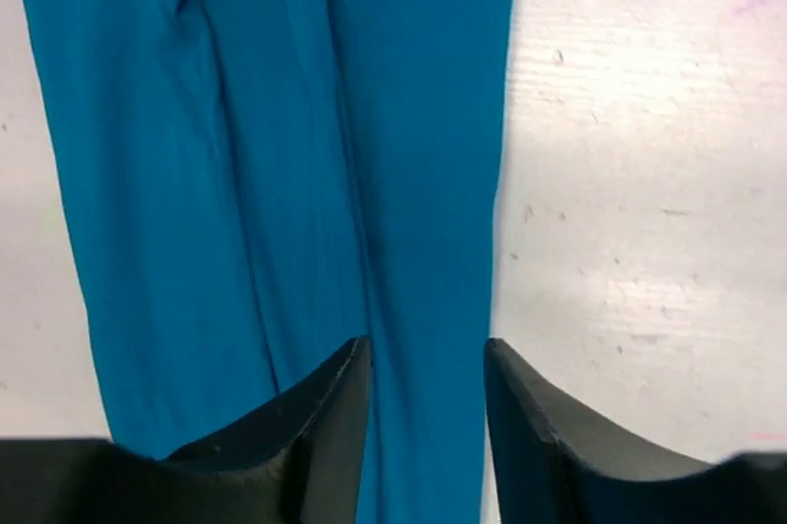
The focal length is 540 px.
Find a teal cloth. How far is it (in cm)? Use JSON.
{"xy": [274, 117], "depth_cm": 24.2}
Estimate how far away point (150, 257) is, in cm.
26.7
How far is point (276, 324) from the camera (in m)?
0.270
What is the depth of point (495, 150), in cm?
23.7
